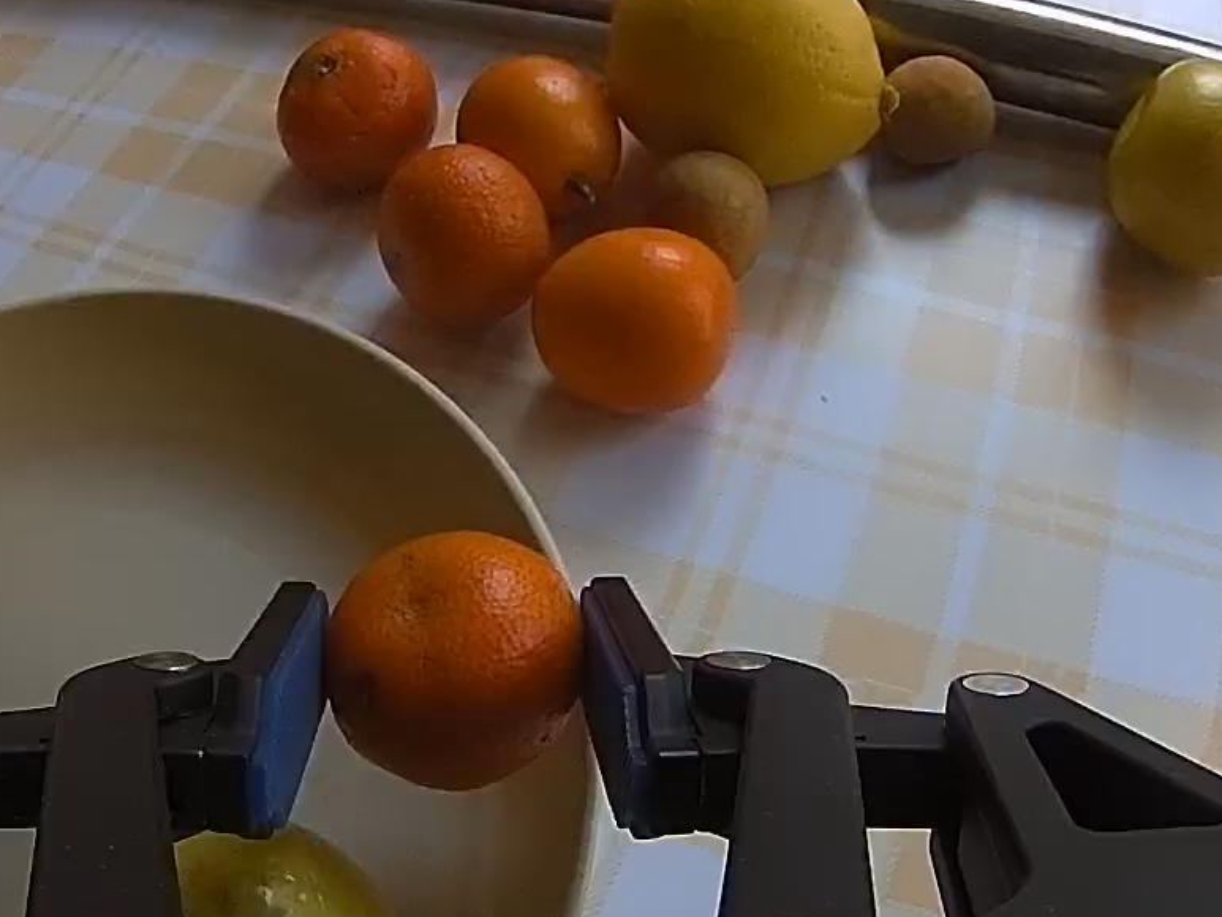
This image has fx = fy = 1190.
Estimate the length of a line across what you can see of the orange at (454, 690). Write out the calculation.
Actual size ≈ 2.9 cm
Edge pixels: (454, 530), (454, 791)
Apparent size = 791 - 530 = 261 px
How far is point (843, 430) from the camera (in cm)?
22.3
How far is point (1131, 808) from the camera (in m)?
0.07
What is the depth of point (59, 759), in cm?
7.9
